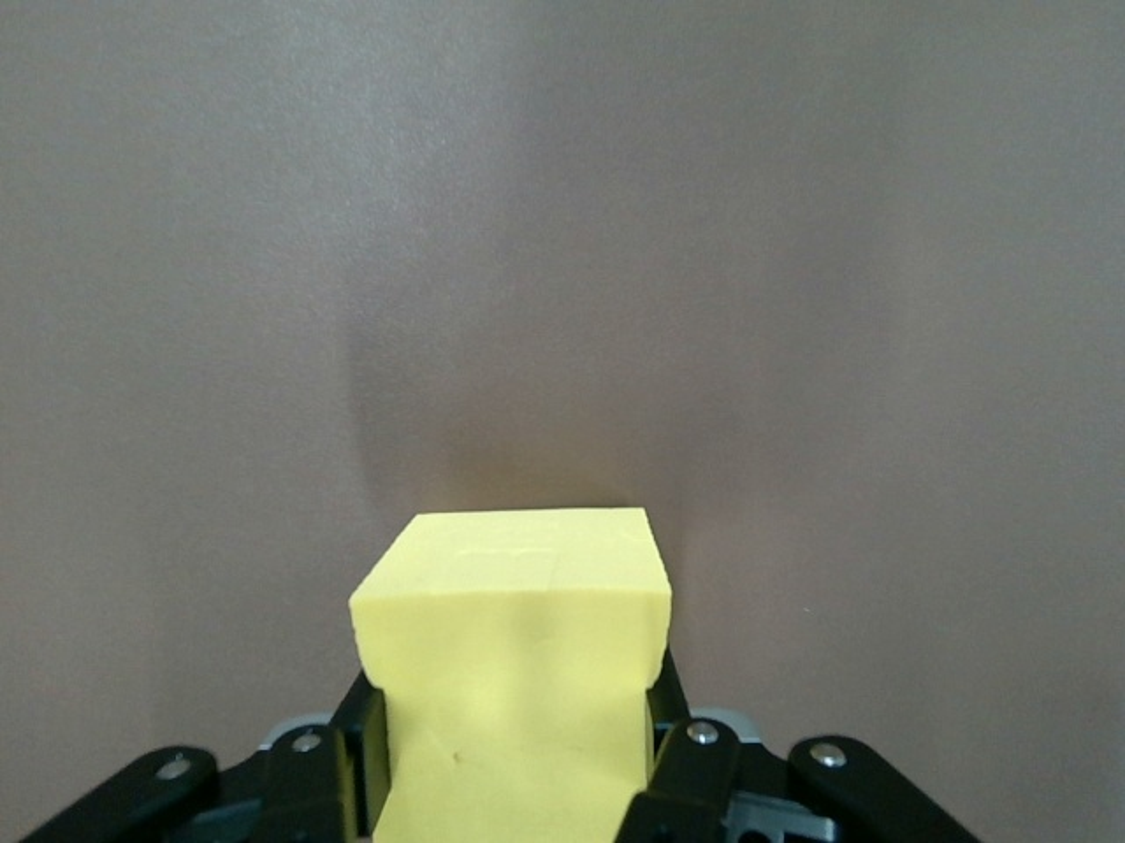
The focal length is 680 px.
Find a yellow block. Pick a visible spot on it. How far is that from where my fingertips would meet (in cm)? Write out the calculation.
Where the fingertips would meet: at (521, 671), depth ≈ 16.4 cm
Yellow block: at (514, 627), depth ≈ 12.7 cm
Ahead = object depth - fingertip depth = 12.7 - 16.4 = -3.7 cm
Right of the fingertips ≈ 0.1 cm
Down from the fingertips ≈ -2.2 cm
Distance = sqrt(ahead^2 + right^2 + down^2) = sqrt((-3.7)^2 + 0.1^2 + (-2.2)^2) = 4.3 cm
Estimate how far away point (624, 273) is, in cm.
18.1
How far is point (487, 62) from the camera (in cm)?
17.3
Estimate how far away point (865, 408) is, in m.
0.19
